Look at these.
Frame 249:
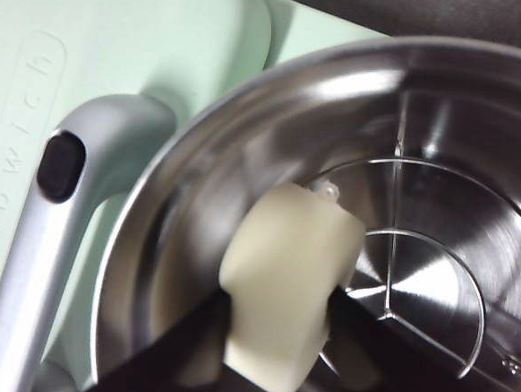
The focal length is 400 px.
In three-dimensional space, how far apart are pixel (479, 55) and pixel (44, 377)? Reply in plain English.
The estimated distance from pixel (44, 377) to pixel (479, 55) is 18.9 centimetres.
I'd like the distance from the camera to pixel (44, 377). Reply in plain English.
Pixel (44, 377) lies at roughly 16.8 centimetres from the camera.
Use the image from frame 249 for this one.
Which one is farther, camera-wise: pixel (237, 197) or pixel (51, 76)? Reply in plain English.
Of pixel (237, 197) and pixel (51, 76), the one with the larger depth is pixel (51, 76).
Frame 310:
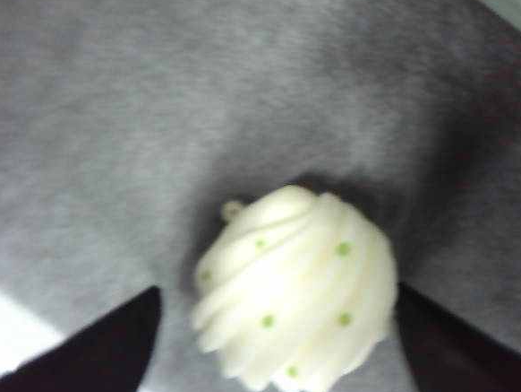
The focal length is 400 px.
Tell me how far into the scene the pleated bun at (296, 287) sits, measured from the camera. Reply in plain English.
The estimated depth of the pleated bun at (296, 287) from the camera is 9.8 centimetres.
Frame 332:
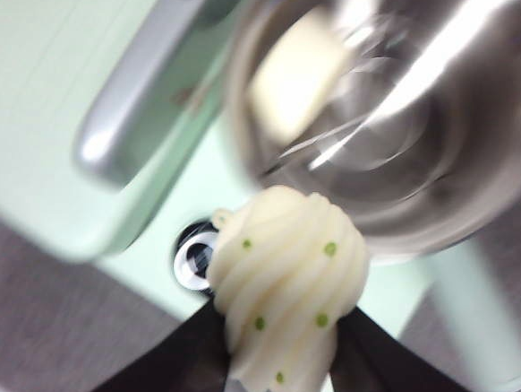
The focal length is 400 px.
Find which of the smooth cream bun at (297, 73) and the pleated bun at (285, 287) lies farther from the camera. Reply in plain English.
Of the smooth cream bun at (297, 73) and the pleated bun at (285, 287), the one sitting further away is the smooth cream bun.
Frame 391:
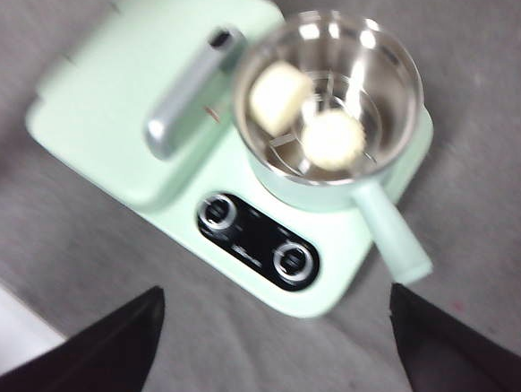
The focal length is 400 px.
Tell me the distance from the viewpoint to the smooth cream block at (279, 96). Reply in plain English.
The range from the camera to the smooth cream block at (279, 96) is 35.0 centimetres.
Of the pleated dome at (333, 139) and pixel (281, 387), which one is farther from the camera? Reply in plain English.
Of pixel (281, 387) and the pleated dome at (333, 139), the more remote from the camera is pixel (281, 387).
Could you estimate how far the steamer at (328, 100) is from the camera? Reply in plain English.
From the lens, the steamer at (328, 100) is about 38.1 centimetres away.
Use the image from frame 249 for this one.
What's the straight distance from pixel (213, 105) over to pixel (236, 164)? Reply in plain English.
Going straight from pixel (213, 105) to pixel (236, 164) covers 2.3 centimetres.
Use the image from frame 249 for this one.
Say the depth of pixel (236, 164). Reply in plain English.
Seen from the camera, pixel (236, 164) lies at a depth of 11.8 centimetres.
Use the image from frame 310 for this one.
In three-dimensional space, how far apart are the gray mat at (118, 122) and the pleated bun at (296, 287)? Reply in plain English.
The straight-line distance between the gray mat at (118, 122) and the pleated bun at (296, 287) is 7.3 centimetres.
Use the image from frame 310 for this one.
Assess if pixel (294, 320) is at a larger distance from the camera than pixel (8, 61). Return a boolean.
false
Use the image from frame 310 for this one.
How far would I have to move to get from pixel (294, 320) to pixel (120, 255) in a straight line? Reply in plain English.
From pixel (294, 320) to pixel (120, 255) it is 6.4 centimetres.
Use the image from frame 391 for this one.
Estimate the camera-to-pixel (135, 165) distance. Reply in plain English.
The z-distance from the camera to pixel (135, 165) is 38.6 centimetres.
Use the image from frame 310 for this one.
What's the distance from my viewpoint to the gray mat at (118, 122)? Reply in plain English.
Along the camera's viewing axis, the gray mat at (118, 122) is 12.4 centimetres out.
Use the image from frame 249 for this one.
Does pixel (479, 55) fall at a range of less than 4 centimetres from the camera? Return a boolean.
false
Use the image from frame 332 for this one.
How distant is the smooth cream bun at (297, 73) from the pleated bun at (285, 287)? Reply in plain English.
The Euclidean distance from the pleated bun at (285, 287) to the smooth cream bun at (297, 73) measures 12.8 centimetres.
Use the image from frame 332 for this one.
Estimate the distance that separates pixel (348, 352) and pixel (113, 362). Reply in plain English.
Straight-line distance, pixel (348, 352) to pixel (113, 362): 28.7 centimetres.
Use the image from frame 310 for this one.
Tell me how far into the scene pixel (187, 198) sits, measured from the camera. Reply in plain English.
The camera is separated from pixel (187, 198) by 12.6 centimetres.
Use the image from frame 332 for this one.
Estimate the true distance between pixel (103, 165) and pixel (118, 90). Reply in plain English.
The straight-line distance between pixel (103, 165) and pixel (118, 90) is 4.1 centimetres.
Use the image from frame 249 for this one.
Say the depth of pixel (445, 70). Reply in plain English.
Pixel (445, 70) appears at a camera distance of 9.3 centimetres.
